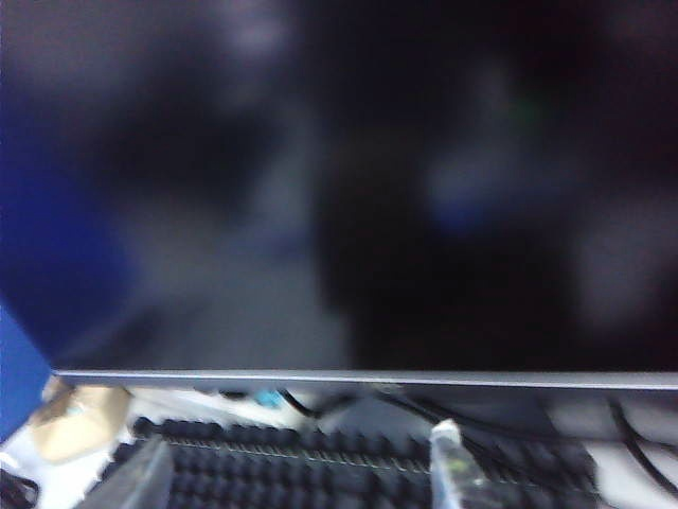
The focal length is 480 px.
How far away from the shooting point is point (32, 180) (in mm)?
286

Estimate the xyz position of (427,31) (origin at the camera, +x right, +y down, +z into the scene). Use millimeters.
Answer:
(29, -79, 173)

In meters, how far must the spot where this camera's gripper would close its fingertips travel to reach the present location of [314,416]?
0.370

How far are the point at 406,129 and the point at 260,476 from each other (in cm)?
31.1

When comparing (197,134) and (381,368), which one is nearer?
(197,134)

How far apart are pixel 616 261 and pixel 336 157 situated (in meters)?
0.126

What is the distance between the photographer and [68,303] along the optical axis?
0.358 m

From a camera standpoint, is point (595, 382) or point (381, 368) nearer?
point (595, 382)

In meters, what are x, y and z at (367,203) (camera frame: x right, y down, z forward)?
(0.010, -0.023, 0.224)

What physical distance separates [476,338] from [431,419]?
6.59 inches

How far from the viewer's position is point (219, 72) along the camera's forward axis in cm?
20.7

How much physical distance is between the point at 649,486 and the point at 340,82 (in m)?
0.337

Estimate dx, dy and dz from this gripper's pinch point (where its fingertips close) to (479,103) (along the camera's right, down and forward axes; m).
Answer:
(0.059, -0.093, 0.086)

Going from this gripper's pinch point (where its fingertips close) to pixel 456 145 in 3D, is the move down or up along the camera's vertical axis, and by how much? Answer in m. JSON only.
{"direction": "up", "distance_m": 0.080}

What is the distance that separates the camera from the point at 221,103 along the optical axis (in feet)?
0.708

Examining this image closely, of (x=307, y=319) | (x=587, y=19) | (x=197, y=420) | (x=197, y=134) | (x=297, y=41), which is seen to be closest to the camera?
(x=587, y=19)

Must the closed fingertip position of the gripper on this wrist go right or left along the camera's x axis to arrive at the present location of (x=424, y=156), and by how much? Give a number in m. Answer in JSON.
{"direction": "right", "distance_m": 0.042}

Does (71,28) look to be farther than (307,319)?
No

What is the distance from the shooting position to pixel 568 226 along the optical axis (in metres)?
0.200

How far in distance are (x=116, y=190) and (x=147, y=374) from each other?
175 mm

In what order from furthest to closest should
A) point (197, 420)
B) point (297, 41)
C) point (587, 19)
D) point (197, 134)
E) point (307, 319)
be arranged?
point (197, 420)
point (307, 319)
point (197, 134)
point (297, 41)
point (587, 19)

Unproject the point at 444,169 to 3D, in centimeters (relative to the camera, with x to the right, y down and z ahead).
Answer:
(4.2, -3.5, 20.2)

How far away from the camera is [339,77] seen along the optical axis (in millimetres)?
192

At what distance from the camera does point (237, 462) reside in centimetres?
8.6

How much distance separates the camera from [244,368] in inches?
13.29

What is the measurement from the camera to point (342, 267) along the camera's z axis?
0.253 metres

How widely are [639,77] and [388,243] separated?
11.9cm
